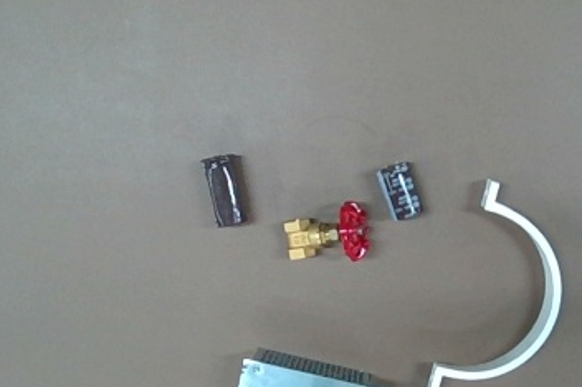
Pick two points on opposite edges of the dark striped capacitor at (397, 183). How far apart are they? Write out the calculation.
Actual size ≈ 4.8 cm
Endpoints: (392, 164), (407, 218)
Size in pixels = √((407 - 392)² + (218 - 164)²) = 56 px
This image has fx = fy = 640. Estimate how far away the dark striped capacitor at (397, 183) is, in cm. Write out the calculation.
Depth = focal length · actual size / size in pixels = 640 · 4.8 / 56 = 54.9 cm
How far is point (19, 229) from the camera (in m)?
0.59
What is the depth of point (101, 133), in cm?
57.9
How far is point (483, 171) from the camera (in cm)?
57.6
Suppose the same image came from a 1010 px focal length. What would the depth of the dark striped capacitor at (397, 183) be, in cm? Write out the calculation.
Depth = focal length · actual size / size in pixels = 1010 · 4.8 / 56 = 86.6 cm
